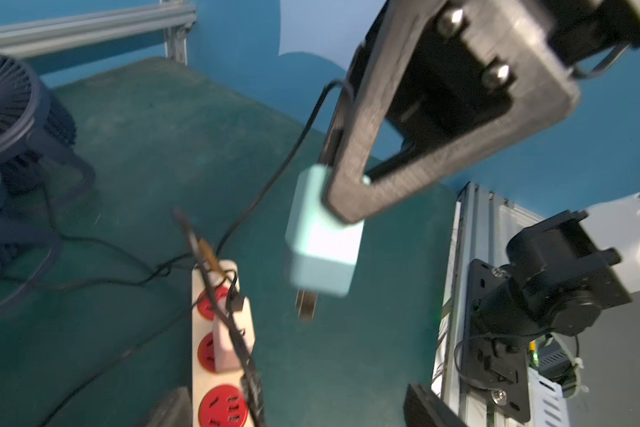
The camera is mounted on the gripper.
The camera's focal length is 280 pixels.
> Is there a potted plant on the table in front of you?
No, there isn't.
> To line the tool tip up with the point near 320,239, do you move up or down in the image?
To point right at the point near 320,239, the image-frame shift for the gripper is up.
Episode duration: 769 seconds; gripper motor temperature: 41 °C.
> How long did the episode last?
The episode lasted 769 seconds.
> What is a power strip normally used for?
It is used to supply electricity to several plugged-in devices from one outlet.
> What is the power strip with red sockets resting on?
The power strip is resting on the dark green tabletop.
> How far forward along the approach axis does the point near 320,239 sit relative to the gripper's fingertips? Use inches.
Moving straight along its axis, the tool tip reaches the level of the point near 320,239 after 0.7 inches.
